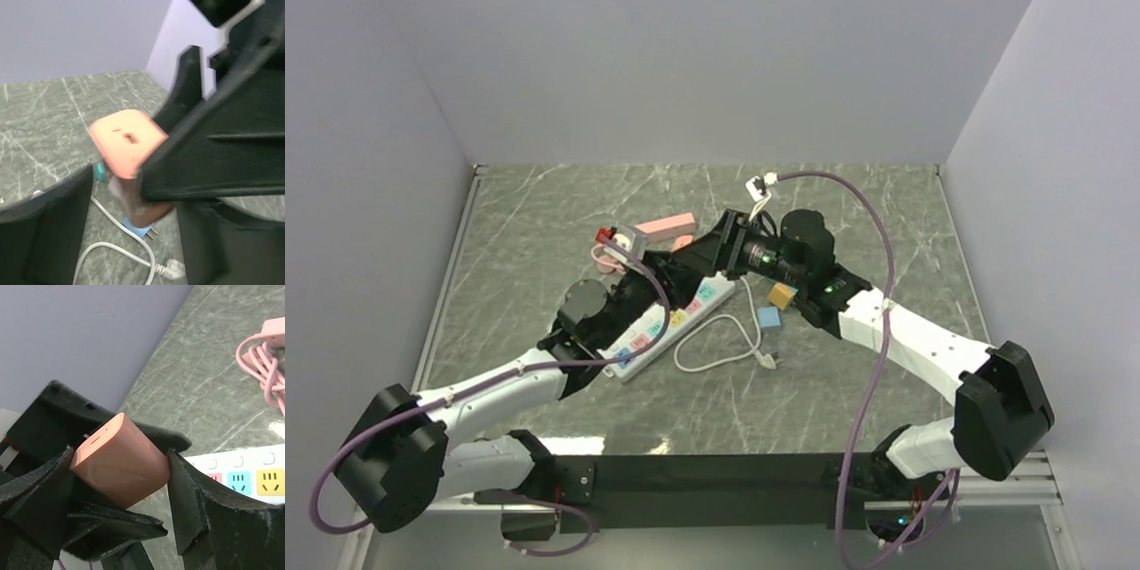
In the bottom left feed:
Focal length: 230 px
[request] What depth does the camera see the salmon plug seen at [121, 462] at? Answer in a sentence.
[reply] The camera sees the salmon plug seen at [121, 462] at a depth of 0.123 meters.
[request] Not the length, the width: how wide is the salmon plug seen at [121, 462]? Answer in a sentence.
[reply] The salmon plug seen at [121, 462] is roughly 0.048 meters across.
